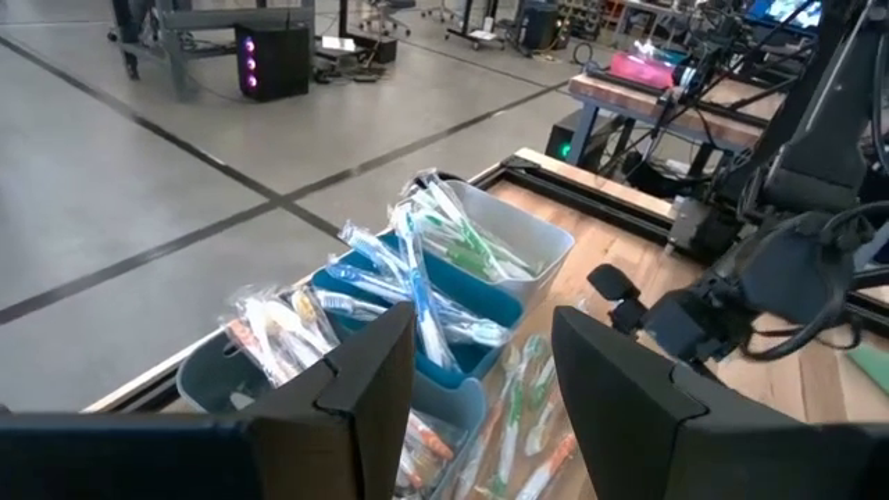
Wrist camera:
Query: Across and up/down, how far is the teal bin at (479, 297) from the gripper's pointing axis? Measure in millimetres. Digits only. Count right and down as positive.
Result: (23, 152)
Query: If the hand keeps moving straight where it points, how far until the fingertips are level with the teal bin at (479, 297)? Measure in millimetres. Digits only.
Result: 337
